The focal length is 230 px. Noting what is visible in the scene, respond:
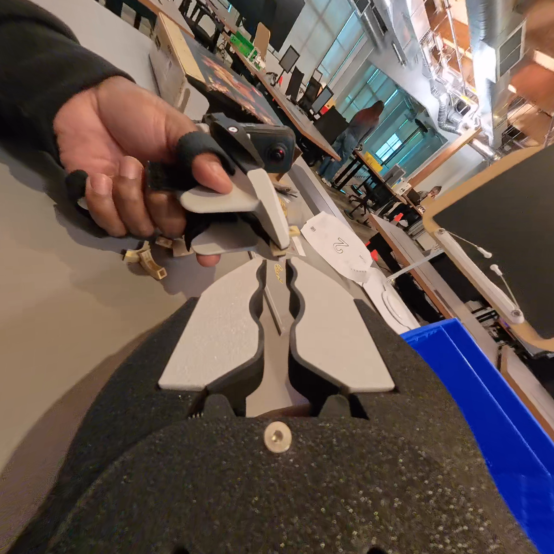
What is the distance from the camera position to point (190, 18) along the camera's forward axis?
10.302ft

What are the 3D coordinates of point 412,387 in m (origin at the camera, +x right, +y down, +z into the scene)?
(0.037, 0.030, 0.064)

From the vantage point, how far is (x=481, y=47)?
3.047m

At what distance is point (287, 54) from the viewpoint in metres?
3.823

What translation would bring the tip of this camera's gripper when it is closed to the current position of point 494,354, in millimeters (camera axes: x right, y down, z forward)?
(1416, 514, 1370)

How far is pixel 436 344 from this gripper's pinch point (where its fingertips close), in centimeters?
35.5

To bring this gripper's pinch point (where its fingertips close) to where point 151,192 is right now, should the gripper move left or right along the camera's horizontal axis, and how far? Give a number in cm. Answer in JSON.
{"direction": "left", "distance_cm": 8.5}

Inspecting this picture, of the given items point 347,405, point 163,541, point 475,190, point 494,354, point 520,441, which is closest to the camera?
point 163,541

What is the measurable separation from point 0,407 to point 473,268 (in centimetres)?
58.9

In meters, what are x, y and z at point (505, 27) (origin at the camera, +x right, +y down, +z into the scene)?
(2.747, -2.993, 2.792)

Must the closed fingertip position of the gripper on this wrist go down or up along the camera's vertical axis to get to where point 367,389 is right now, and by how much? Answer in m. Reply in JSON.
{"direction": "down", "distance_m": 0.040}

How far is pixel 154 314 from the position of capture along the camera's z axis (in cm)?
18.3

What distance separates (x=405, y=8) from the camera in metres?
4.172

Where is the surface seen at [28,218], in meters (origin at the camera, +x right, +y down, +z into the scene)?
(-0.179, -0.042, 0.167)

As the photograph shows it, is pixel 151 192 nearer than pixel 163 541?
No

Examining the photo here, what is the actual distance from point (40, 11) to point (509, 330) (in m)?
3.941

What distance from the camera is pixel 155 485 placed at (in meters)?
0.043

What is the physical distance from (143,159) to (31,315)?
125mm

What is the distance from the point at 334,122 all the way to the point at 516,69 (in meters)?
3.928

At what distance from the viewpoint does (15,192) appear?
17.2cm

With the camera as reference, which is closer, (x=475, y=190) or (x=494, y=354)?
(x=475, y=190)

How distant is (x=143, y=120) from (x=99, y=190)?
56 mm

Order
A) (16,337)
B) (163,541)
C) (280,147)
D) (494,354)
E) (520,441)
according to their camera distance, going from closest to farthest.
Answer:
1. (163,541)
2. (16,337)
3. (280,147)
4. (520,441)
5. (494,354)

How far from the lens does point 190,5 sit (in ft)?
11.358

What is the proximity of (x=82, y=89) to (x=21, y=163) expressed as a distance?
0.289 ft

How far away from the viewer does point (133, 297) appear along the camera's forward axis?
180mm

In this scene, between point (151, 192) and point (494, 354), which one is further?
point (494, 354)
